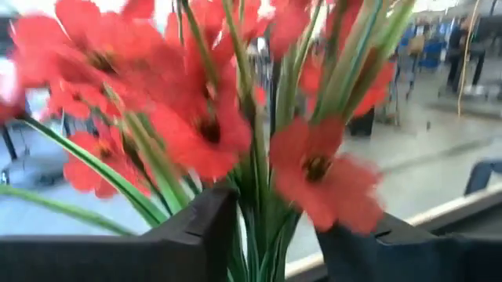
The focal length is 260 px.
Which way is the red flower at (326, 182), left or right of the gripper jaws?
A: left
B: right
B: right
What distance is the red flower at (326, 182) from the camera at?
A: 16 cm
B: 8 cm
B: 8 cm
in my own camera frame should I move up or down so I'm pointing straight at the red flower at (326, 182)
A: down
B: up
B: up
